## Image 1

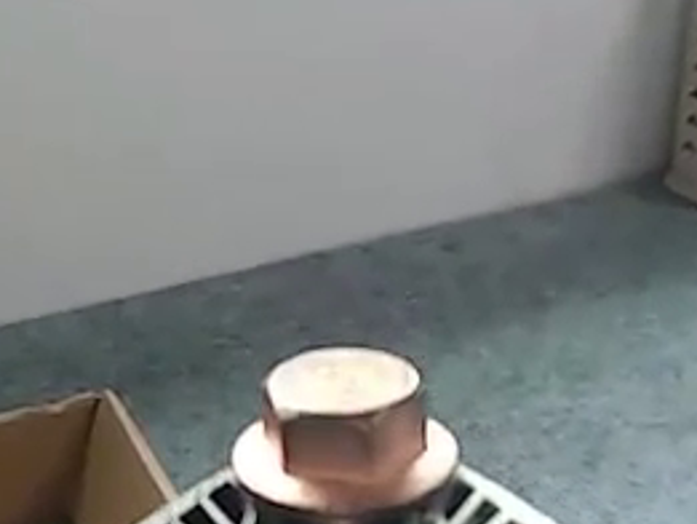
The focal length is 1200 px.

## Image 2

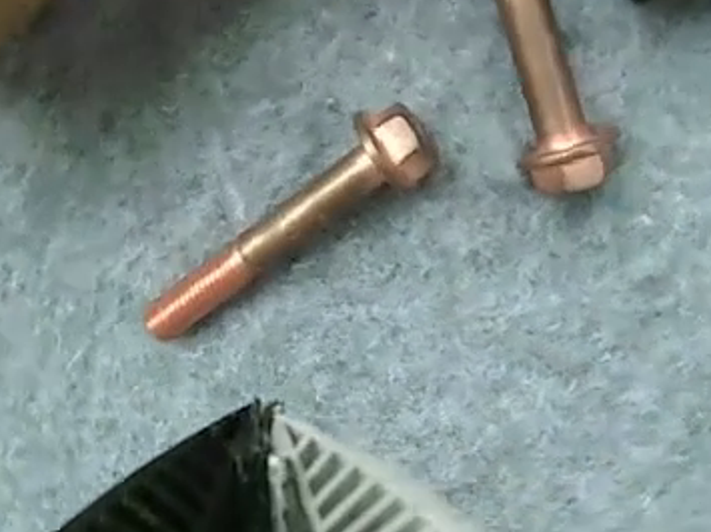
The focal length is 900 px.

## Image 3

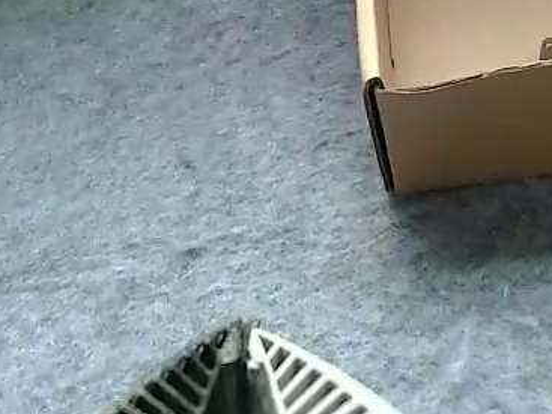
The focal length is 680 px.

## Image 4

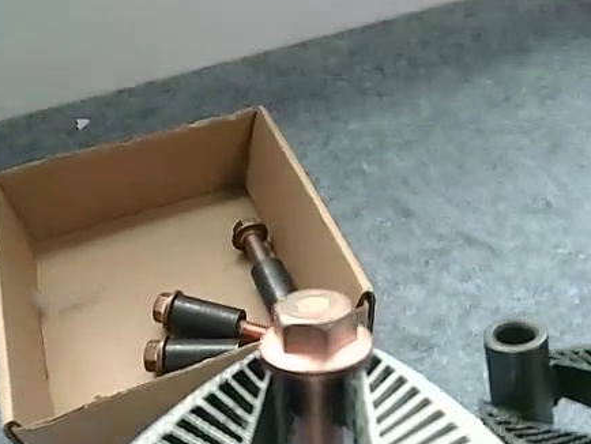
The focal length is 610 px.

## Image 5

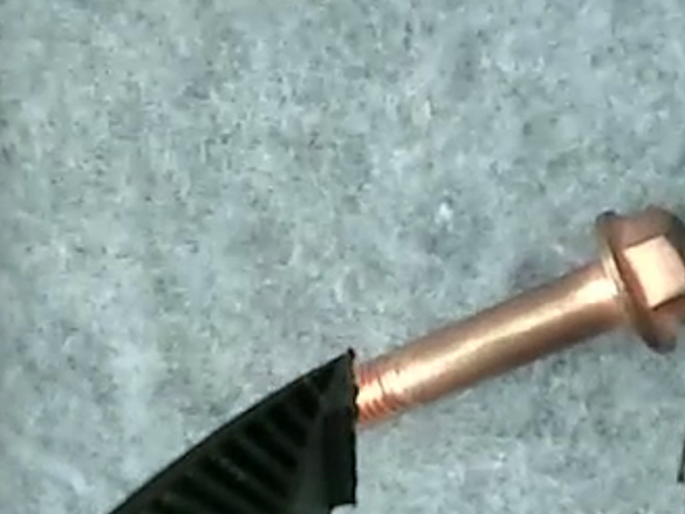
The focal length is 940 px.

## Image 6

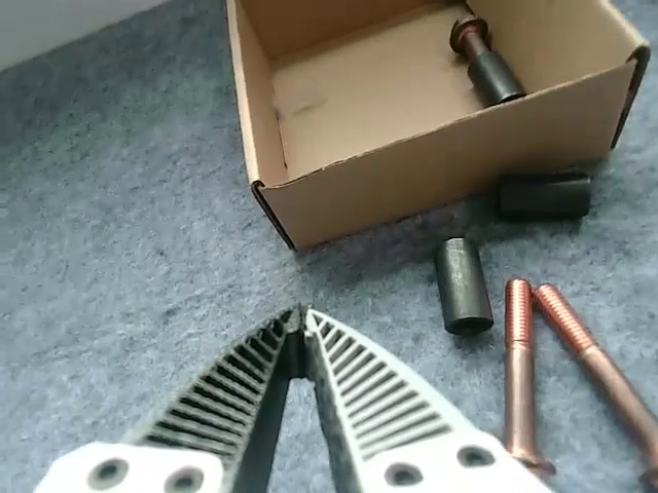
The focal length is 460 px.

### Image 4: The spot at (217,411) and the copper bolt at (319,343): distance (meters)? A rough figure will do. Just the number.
0.02

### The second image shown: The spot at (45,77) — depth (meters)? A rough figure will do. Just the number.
0.19

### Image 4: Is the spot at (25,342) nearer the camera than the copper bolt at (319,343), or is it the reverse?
copper bolt at (319,343)

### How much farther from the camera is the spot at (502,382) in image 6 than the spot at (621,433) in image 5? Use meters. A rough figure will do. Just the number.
0.02

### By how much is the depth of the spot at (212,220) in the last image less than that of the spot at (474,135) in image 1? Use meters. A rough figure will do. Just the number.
0.40

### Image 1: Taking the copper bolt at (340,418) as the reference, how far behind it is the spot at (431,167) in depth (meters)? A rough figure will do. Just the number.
0.53

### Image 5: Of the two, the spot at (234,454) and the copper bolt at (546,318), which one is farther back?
copper bolt at (546,318)

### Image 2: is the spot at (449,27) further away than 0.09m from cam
Yes

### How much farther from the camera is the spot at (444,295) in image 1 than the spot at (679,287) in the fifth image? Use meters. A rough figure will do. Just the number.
0.47

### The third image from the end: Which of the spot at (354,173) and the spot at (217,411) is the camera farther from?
spot at (354,173)

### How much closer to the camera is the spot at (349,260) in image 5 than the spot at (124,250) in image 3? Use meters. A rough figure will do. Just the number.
0.08

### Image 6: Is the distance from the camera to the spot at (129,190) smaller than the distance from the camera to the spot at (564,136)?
No

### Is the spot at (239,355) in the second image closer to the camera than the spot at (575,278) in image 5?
No

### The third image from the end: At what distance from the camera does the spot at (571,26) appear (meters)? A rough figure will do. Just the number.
0.51

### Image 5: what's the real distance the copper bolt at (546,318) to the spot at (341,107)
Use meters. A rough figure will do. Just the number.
0.04

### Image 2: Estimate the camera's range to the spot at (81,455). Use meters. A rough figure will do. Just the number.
0.22

